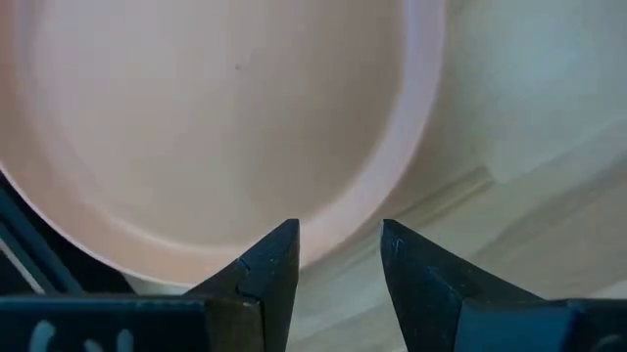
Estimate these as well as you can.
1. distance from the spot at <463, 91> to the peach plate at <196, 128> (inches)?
4.2
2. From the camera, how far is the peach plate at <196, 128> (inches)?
5.3
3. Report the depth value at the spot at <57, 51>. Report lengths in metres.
0.135
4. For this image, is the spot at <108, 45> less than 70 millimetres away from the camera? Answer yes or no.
No.
